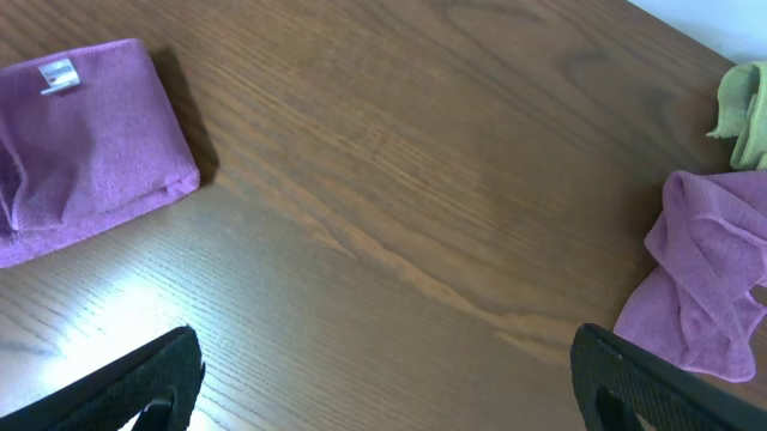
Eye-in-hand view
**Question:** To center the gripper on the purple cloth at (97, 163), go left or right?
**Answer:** left

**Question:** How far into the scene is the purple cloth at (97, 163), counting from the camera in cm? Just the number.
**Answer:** 29.0

